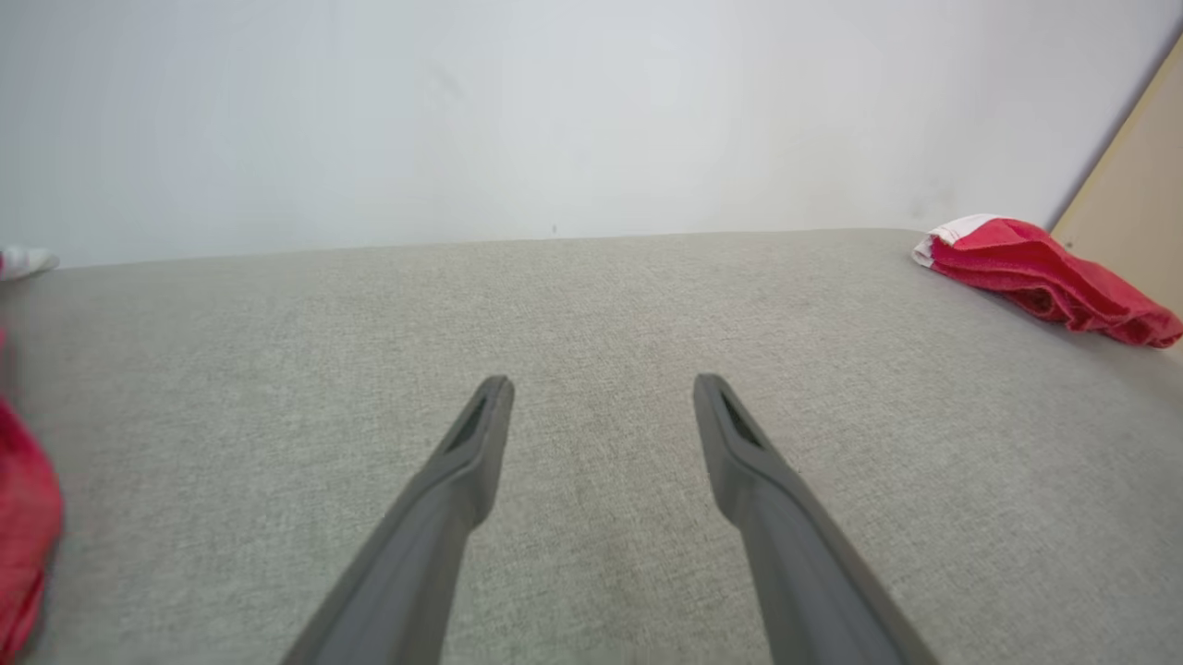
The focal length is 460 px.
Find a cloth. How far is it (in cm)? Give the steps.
Pixel: (995, 252)
Endpoints: (1037, 316), (1067, 251)
Span in pixels = √((1067 - 1037)² + (316 - 251)²) = 72 px
Actual span ≈ 5.4 cm
Distance from the camera = focal length · actual span / span in pixels = 460 · 5.4 / 72 = 34.5 cm
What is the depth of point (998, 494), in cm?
18.2
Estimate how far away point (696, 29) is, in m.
0.55
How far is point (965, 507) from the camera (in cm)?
17.4
